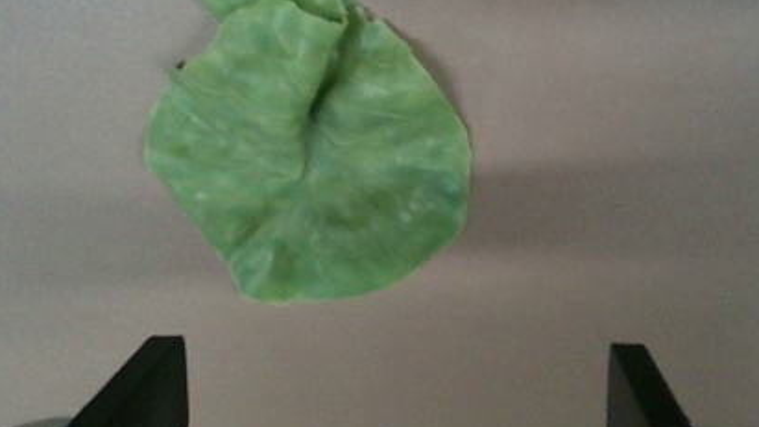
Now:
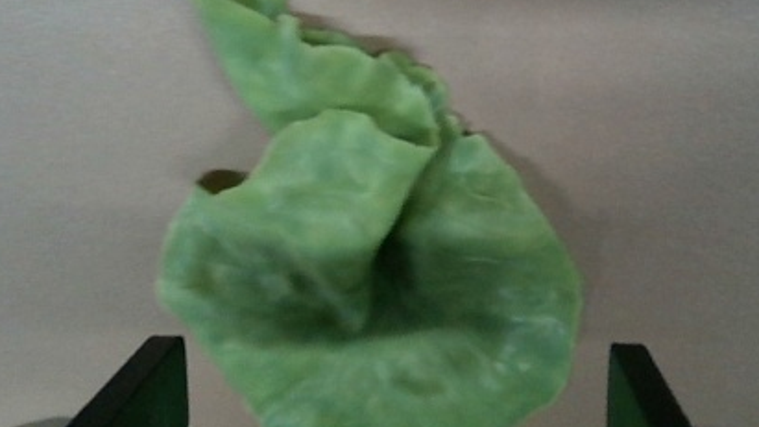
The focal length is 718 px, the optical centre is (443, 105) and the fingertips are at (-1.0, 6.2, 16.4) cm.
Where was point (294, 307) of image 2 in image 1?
[248, 160]
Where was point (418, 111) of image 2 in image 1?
[332, 2]
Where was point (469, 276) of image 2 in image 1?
[380, 131]
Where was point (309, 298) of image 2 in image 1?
[259, 151]
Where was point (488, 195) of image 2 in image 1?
[388, 62]
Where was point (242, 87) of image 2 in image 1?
out of view
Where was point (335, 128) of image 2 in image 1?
[269, 11]
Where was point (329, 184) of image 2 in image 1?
[266, 54]
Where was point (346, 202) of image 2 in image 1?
[280, 67]
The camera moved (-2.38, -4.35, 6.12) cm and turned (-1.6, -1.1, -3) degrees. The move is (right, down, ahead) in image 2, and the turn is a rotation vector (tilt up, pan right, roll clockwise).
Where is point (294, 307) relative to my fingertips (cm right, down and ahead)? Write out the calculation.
Match in image 1: (248, 160)
Lens distortion: small
Without the rotation = (248, 160) rotated by (1.6, 1.1, 3) degrees = (261, 130)
Shift in y = 130 - 307 = -177 px
Pixels from centre = 130 - 105 = 25 px
Depth = (focal length * move down - pixels from centre * move ahead) / shift = (718 * (-4.35) - 25 * 6.12) / (-177) = (-3123.3 - 153) / (-177) = -3276.3 / (-177) = 18.5 cm
Right of the camera = (x - centre x) * depth / focal length = (294 - 443) * 18.5 / 718 = -3.8 cm
Down from the camera = (y - centre y) * depth / focal length = (307 - 105) * 18.5 / 718 = 5.2 cm
From the fingertips = (right, down, depth) - fingertips = (-3.8, 5.2, 18.5) - (-1.0, 6.2, 16.4) = (-2.8, -1.0, 2.1) cm
Between the fingers? no
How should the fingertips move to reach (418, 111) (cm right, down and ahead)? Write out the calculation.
Match in image 1: (332, 2)
Lens distortion: small
Without the rotation = (332, 2) rotated by (1.6, 1.1, 3) degrees = (352, -24)
Shift in y = -24 - 111 = -135 px
Pixels from centre = -24 - 105 = -129 px
Depth = (focal length * move down - pixels from centre * move ahead) / shift = (718 * (-4.35) - (-129) * 6.12) / (-135) = (-3123.3 - (-789.48)) / (-135) = -2333.82 / (-135) = 17.3 cm
Right of the camera = (x - centre x) * depth / focal length = (418 - 443) * 17.3 / 718 = -0.6 cm
Down from the camera = (y - centre y) * depth / focal length = (111 - 105) * 17.3 / 718 = 0.1 cm
From the fingertips = (right, down, depth) - fingertips = (-0.6, 0.1, 17.3) - (-1.0, 6.2, 16.4) = (0.4, -6.1, 0.9) cm
Between the fingers? no
